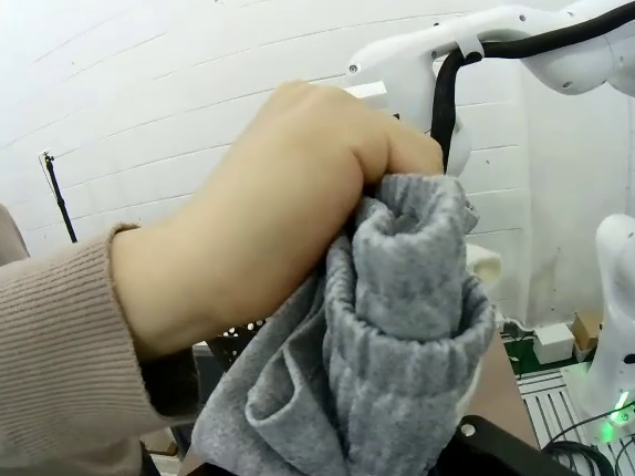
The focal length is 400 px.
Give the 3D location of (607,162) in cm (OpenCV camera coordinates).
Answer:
(124.8, -33.7, 138.3)

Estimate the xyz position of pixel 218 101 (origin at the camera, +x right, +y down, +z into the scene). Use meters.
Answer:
(-0.432, -0.595, 1.639)

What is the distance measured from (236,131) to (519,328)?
1.576m

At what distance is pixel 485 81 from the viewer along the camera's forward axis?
1.404 m

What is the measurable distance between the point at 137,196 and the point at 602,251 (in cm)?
192.9

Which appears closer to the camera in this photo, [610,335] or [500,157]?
[610,335]

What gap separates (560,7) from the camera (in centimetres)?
123.0

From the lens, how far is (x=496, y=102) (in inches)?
56.17

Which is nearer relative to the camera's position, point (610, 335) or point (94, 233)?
point (610, 335)

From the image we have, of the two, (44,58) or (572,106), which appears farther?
(44,58)

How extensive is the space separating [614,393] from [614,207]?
1.242 metres

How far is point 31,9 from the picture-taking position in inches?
59.31

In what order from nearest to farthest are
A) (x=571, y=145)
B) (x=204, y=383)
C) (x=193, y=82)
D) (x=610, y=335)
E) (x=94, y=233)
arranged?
(x=610, y=335), (x=204, y=383), (x=571, y=145), (x=193, y=82), (x=94, y=233)

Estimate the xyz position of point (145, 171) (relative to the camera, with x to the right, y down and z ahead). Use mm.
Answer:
(-840, -329, 1815)

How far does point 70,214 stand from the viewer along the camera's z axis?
198.9cm

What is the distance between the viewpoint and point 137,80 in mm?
1635

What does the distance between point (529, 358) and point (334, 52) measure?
59.28 inches

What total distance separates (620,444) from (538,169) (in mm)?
1207

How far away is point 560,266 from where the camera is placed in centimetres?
158.8

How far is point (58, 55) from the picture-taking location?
160.9 centimetres

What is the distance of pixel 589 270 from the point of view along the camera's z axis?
156.4 cm

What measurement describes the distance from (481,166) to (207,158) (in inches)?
47.11

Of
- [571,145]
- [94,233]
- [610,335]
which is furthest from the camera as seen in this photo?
[94,233]
